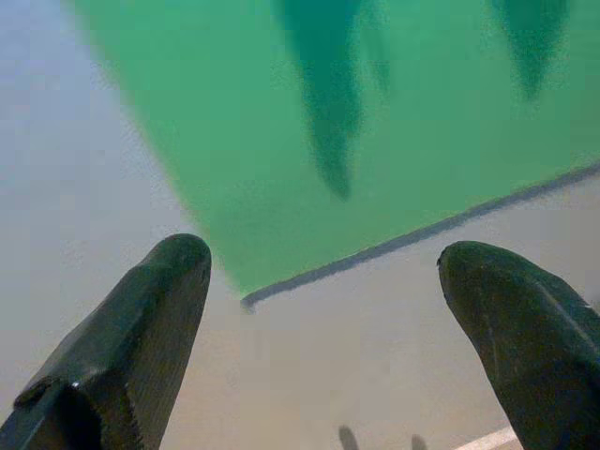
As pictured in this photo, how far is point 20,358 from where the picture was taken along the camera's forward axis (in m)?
0.25

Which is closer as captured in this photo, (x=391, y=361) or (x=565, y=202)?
(x=565, y=202)

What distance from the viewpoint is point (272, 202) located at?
0.21 metres

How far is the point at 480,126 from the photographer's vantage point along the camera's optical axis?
0.21 metres

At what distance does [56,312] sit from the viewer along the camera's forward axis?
23.5 cm

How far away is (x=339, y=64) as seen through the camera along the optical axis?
175 mm

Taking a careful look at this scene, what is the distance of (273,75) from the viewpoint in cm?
17.2

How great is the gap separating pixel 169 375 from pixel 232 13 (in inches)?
5.54

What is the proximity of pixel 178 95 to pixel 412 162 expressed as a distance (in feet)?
0.42

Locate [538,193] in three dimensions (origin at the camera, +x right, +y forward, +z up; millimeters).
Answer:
(163, 259, 24)

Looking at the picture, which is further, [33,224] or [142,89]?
[33,224]

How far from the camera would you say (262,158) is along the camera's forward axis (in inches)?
7.74

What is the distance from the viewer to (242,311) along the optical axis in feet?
0.90

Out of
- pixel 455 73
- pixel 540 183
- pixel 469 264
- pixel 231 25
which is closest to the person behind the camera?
pixel 469 264

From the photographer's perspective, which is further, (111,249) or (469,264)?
(111,249)

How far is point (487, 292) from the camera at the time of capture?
8.1 centimetres

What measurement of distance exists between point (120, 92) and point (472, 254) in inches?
6.26

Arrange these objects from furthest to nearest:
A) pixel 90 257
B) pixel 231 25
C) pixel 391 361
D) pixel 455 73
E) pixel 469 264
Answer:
pixel 391 361
pixel 90 257
pixel 455 73
pixel 231 25
pixel 469 264

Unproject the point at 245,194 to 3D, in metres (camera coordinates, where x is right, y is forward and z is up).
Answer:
(-0.032, 0.207, 0.018)

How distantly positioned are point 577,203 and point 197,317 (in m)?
0.30

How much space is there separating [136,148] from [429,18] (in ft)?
0.50

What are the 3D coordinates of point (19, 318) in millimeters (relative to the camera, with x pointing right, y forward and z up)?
(-175, 230, -55)

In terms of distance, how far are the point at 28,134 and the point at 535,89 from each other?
25.7 centimetres
